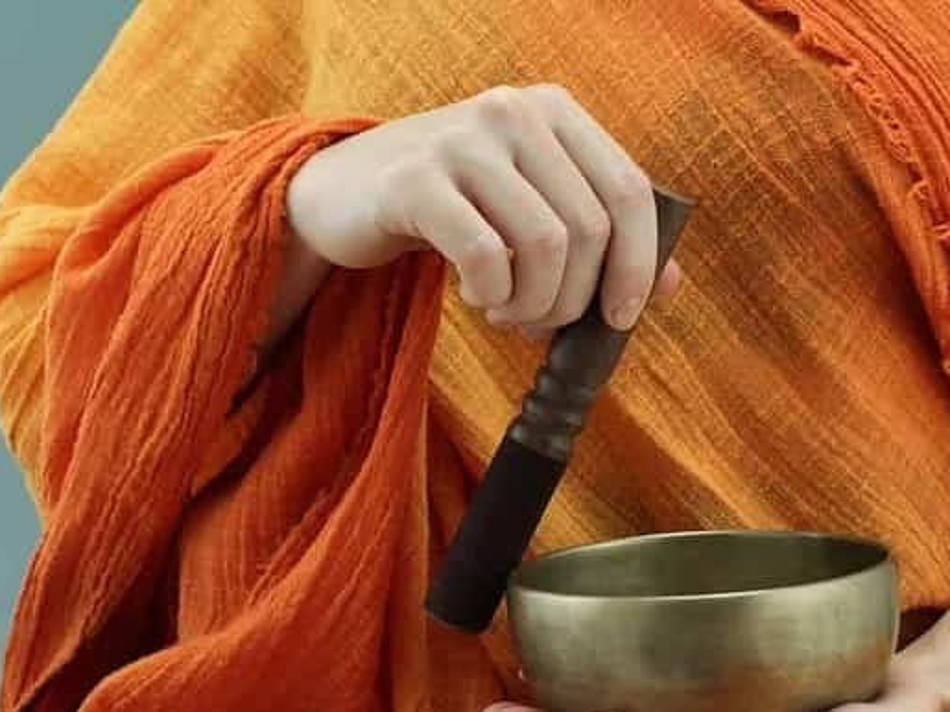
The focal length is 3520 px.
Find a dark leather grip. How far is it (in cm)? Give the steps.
Location: (534, 454)
Edges: (447, 620), (672, 194)
Span in pixels = √((672 - 447)² + (620 - 194)²) = 482 px
Physical span ≈ 18.1 cm
Distance from the camera = focal length · physical span / span in pixels = 3520 · 18.1 / 482 = 132.2 cm
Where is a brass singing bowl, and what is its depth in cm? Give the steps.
Location: (709, 633)
Edges: (511, 637), (897, 628)
Span in pixels = √((897 - 511)² + (637 - 628)²) = 386 px
Physical span ≈ 14.4 cm
Distance from the camera = focal length · physical span / span in pixels = 3520 · 14.4 / 386 = 131.3 cm
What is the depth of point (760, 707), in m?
1.318
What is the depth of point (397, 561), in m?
1.485
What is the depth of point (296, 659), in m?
1.463
